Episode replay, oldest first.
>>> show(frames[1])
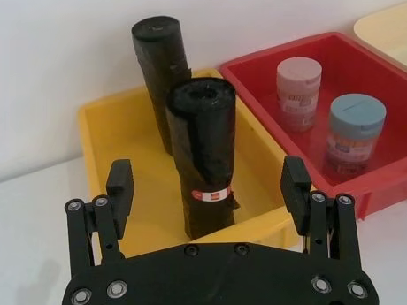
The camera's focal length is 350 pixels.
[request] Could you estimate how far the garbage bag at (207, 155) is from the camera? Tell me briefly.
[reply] Around 24.7cm.
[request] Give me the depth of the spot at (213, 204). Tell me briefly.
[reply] Around 28.7cm.
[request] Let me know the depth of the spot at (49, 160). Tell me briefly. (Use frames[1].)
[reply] Approximately 43.8cm.
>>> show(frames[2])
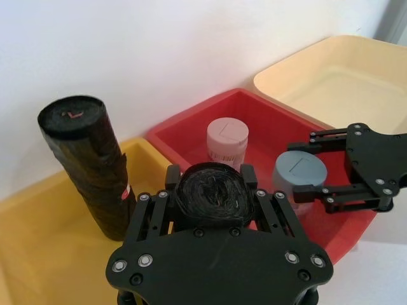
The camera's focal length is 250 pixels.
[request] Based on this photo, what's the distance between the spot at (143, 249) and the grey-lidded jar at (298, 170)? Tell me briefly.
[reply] The distance is about 18.3cm.
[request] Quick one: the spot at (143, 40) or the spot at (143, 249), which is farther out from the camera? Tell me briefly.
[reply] The spot at (143, 40) is further.
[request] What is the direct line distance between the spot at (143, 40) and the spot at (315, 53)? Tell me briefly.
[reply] I get 39.8cm.
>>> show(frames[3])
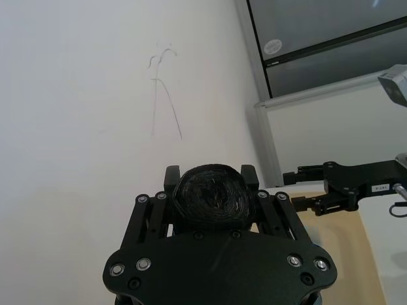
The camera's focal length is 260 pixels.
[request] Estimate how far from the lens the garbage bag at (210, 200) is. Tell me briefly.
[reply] 14.4cm, roughly.
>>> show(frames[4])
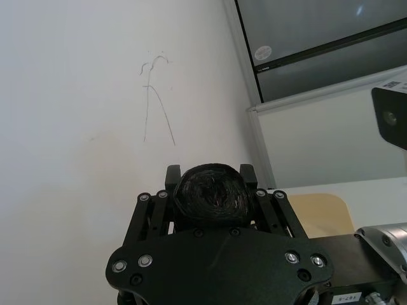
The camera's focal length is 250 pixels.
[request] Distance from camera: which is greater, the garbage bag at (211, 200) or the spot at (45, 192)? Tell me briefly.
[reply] Looks like the spot at (45, 192).
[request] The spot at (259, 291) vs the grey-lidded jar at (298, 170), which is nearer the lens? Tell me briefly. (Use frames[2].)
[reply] The spot at (259, 291), it seems.
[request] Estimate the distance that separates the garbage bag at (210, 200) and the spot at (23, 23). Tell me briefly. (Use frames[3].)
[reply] The distance is about 24.5cm.
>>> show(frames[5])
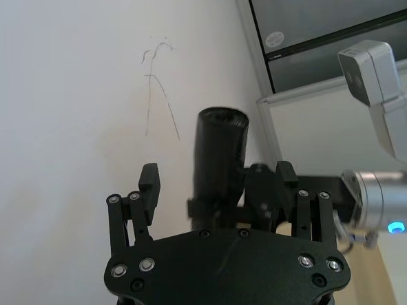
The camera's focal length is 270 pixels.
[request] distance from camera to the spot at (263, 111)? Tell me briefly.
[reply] The spot at (263, 111) sits about 108.8cm away.
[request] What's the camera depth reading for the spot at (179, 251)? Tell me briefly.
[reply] Approximately 12.5cm.
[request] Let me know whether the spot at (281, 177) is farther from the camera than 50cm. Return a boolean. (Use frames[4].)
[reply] True
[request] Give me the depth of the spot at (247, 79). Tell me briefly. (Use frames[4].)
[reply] 127.3cm from the camera.
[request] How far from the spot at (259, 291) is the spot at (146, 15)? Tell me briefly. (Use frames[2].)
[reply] approx 25.2cm
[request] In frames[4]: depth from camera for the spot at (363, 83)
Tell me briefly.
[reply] It's about 92.8cm away.
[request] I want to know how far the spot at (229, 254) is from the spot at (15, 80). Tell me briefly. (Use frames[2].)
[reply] About 20.7cm.
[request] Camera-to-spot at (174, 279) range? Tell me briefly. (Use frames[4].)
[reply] Looks like 10.1cm.
